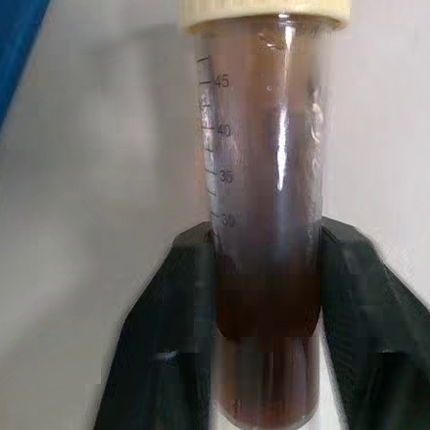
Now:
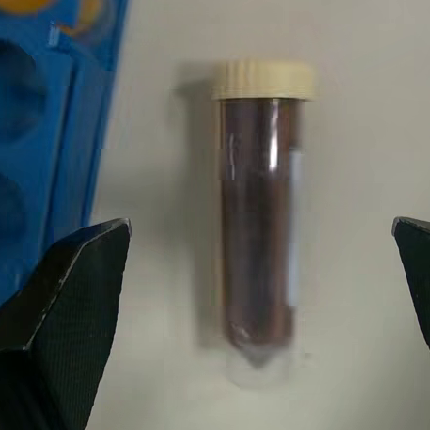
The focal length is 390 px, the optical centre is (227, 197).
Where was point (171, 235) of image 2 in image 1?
[95, 212]
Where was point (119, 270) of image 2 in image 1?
on the gripper
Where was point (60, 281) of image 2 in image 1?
on the gripper
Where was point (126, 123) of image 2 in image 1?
[72, 54]
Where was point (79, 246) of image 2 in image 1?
on the gripper
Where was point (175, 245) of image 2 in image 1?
[97, 226]
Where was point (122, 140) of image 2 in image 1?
[62, 74]
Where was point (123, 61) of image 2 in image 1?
out of view
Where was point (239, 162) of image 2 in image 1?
moved
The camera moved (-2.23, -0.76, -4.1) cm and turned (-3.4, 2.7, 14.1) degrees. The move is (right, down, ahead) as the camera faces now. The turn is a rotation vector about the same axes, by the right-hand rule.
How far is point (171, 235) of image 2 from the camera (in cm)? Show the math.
Same point in image 1: (95, 212)
Lens distortion: small
Without the rotation = (95, 212) rotated by (3.4, -2.7, -14.1) degrees = (80, 224)
Shift in x = 80 − 171 = -91 px
Pixels from centre = 80 − 227 = -147 px
Depth = (focal length × move right − pixels from centre × move ahead) ÷ shift = (390 × (-2.23) − (-147) × (-4.1)) ÷ (-91) = (-869.7 − 602.7) ÷ (-91) = -1472.4 ÷ (-91) = 16.2 cm
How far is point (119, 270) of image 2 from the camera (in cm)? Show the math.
Same point in image 1: it moves with the camera, so can't triangulate
Depth ≈ 9.4 cm
